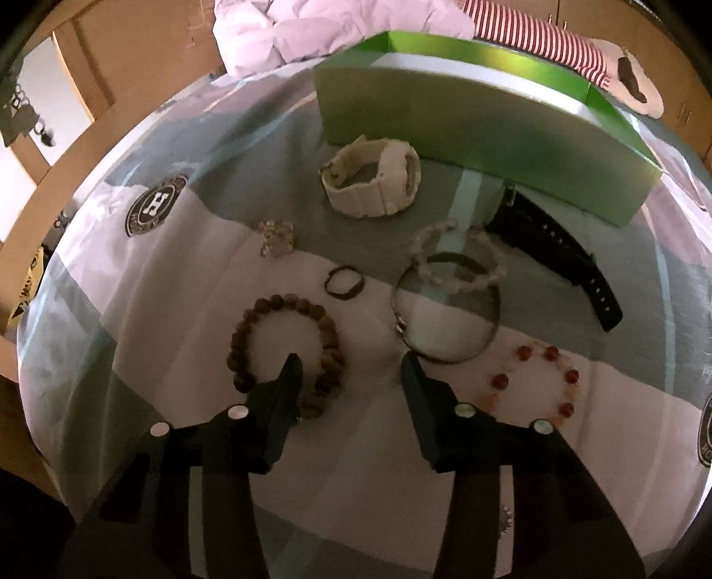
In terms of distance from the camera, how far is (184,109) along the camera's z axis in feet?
1.099

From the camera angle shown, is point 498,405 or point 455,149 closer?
point 498,405

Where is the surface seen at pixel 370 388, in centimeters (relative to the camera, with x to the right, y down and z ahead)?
(0.8, 4.4, 11.7)

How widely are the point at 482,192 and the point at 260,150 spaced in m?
0.188

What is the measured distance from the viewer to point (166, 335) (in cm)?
13.7

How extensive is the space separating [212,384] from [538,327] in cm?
17.3

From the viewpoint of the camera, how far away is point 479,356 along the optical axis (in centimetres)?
11.8

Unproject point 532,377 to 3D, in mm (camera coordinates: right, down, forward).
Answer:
(89, 42, 108)

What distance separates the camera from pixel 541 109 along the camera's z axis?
0.108 metres

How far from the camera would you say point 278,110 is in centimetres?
25.2

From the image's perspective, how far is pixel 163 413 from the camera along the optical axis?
116mm

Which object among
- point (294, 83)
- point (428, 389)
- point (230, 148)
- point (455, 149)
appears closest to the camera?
point (428, 389)

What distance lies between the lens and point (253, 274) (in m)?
0.152

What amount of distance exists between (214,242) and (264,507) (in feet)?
0.530

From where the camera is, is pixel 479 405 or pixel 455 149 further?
pixel 455 149

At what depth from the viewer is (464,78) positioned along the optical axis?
0.117 meters

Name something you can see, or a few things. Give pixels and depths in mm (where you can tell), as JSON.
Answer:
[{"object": "glossy green cardboard box", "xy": [485, 129], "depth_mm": 142}, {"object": "matt cloth bedspread", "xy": [187, 285], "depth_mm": 153}, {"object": "thin metal bangle", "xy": [447, 314]}, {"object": "brown bead bracelet", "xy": [285, 352]}]

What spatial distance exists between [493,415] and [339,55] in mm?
270
